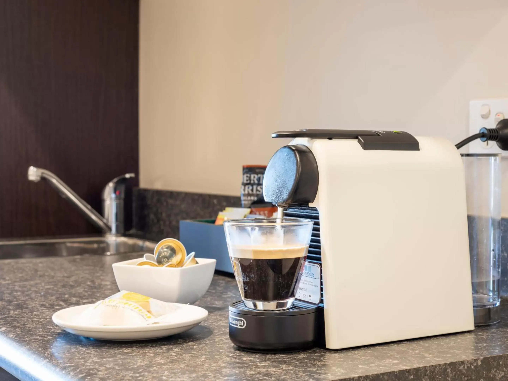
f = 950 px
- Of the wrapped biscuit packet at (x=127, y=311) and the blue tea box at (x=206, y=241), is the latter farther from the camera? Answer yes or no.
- Yes.
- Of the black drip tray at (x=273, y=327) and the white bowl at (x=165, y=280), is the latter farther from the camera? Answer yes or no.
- Yes.
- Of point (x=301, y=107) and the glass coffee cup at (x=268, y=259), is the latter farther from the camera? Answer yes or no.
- No.
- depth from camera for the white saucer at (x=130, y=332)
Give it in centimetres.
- About 90.3 centimetres.
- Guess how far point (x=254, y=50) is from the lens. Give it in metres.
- About 1.630 metres.
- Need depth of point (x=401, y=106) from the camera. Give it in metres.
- About 1.296 metres.
